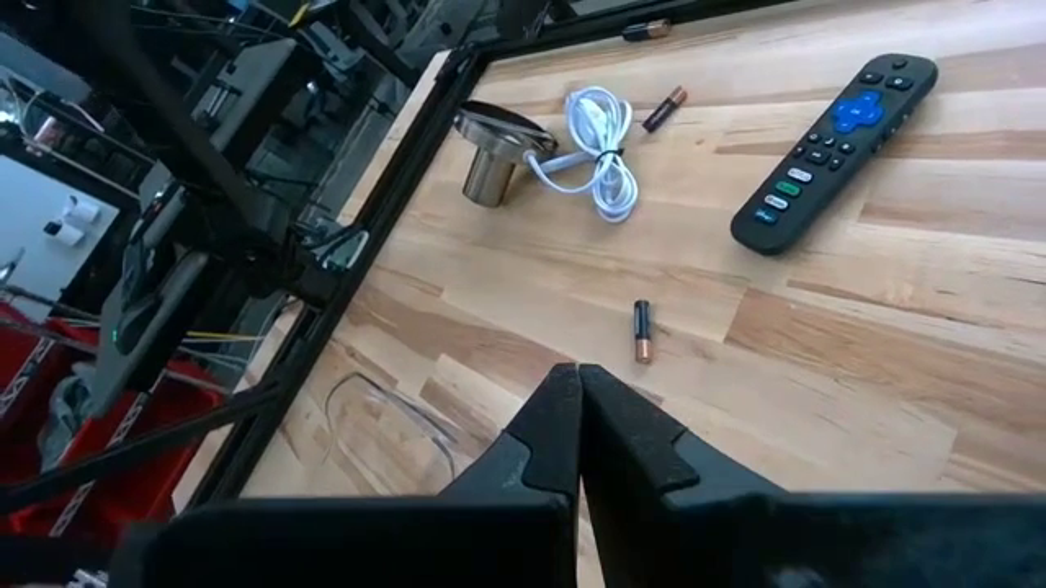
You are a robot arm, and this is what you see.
1. real length of the black remote located at (x=867, y=115)? A rough figure will do.
142 millimetres.
2. Estimate depth: the black remote located at (x=867, y=115). A rough figure will do.
Around 302 millimetres.
